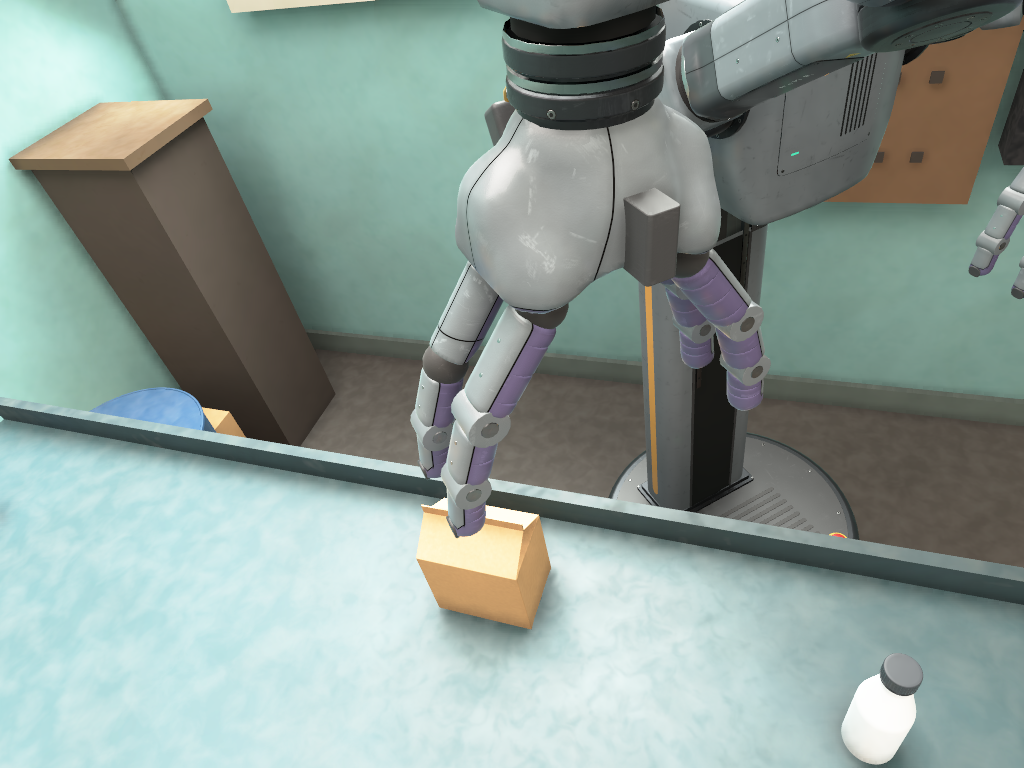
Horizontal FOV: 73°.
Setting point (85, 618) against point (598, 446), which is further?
point (598, 446)

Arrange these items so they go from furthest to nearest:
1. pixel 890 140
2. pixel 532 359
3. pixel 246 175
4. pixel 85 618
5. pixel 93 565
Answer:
pixel 246 175 → pixel 890 140 → pixel 93 565 → pixel 85 618 → pixel 532 359

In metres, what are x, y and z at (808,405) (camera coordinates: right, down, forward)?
(0.956, 0.069, 2.240)

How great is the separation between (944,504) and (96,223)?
2456 millimetres

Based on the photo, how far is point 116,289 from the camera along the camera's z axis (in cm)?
210.0

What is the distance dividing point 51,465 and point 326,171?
4.135 feet

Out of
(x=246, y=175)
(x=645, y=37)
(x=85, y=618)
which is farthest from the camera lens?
(x=246, y=175)

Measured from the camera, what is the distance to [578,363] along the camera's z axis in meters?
2.454

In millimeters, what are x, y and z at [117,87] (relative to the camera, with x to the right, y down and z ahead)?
(-1178, -885, 2074)

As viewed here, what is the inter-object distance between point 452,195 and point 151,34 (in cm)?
101.1

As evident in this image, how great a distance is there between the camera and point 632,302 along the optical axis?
221.3 centimetres

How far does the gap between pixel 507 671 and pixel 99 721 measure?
0.565 metres

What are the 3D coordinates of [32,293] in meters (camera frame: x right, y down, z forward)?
(-1.313, -0.248, 1.902)

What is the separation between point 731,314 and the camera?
0.336 meters

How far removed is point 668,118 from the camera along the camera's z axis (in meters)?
0.276

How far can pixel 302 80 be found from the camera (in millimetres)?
2025

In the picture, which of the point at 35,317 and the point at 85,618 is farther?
the point at 35,317

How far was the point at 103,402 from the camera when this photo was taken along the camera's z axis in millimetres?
2145

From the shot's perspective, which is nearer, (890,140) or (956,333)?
(890,140)

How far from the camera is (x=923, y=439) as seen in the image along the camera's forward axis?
6.806 feet

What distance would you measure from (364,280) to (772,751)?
2090mm

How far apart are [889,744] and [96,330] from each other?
2211 mm

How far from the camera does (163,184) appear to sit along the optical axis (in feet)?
5.960
